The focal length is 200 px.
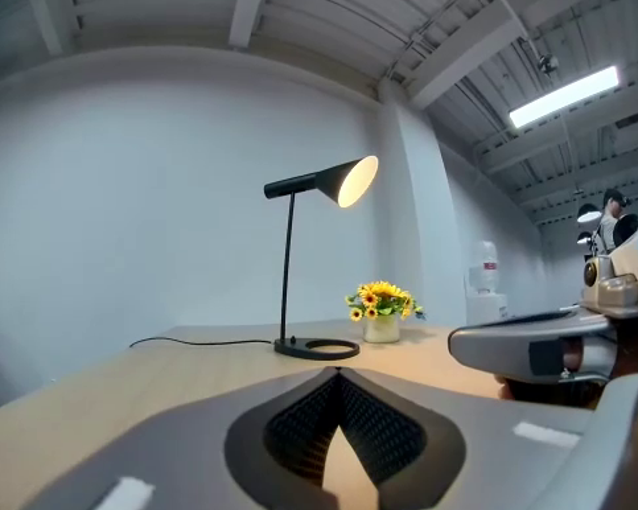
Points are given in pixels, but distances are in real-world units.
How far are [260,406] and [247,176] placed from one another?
47.64 inches

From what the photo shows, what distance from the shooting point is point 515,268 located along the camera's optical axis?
2.807 meters

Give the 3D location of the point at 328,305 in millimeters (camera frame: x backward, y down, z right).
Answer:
(-1108, 290, 51)

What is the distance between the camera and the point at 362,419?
0.072 meters

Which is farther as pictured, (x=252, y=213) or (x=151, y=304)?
(x=252, y=213)

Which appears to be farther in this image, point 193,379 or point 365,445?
point 193,379

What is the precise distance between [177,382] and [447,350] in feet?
1.705

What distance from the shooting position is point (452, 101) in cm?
197.4

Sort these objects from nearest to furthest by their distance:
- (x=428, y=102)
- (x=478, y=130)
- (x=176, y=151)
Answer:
(x=176, y=151), (x=428, y=102), (x=478, y=130)

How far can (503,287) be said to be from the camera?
2401mm

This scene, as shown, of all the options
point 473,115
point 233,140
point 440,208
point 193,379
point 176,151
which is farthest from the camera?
point 473,115

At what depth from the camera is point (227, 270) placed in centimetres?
93.8

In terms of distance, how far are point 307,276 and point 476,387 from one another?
0.953m

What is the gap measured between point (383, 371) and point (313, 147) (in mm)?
1417

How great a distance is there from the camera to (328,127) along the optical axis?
56.53 inches

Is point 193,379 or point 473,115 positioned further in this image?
point 473,115

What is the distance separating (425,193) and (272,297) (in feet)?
4.330

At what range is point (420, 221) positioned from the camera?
1.264 metres

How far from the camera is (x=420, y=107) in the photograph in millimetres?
1788

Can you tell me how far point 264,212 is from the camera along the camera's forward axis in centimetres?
108.0

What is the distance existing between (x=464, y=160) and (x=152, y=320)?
3799mm

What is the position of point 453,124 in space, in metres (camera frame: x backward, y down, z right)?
(-2.361, -2.023, 1.987)

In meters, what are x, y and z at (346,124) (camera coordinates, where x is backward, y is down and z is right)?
(-1.536, -1.113, 0.219)
